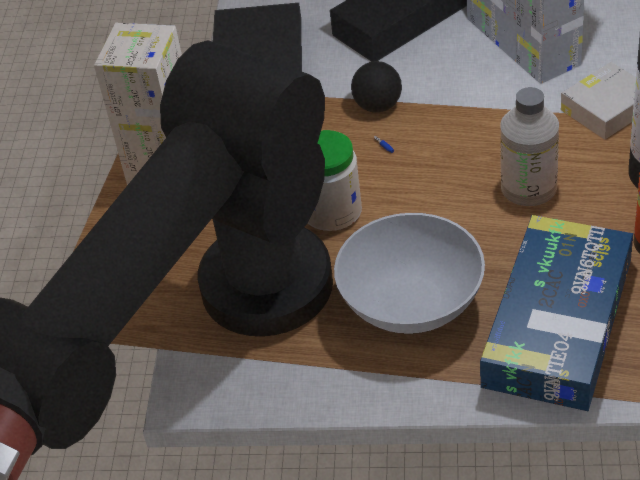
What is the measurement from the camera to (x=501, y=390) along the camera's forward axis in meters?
1.373

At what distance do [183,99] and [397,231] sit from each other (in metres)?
0.308

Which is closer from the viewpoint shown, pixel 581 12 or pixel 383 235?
pixel 383 235

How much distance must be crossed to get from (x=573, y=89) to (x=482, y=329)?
361 millimetres

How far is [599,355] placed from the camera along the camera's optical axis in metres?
1.349

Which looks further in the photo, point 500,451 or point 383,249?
point 500,451

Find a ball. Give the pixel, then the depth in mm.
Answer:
[376,86], 1639 mm

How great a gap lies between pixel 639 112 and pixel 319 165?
1.184 feet

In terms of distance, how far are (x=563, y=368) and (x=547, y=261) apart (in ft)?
0.461

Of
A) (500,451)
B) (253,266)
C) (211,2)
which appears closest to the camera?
(253,266)

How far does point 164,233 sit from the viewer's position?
4.246 ft

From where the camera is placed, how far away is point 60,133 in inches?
112.62

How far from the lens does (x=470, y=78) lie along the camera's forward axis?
1.712m

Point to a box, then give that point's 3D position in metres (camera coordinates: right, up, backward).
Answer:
(602, 100), at (0.329, 0.163, -1.616)

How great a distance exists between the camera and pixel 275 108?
126.8cm

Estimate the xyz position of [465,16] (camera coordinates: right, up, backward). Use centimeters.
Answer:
(18.9, 29.0, -179.8)

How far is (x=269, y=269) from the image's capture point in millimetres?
1424

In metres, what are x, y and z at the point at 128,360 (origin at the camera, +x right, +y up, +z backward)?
(-0.334, -0.210, -2.421)

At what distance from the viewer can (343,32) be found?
1.769 meters
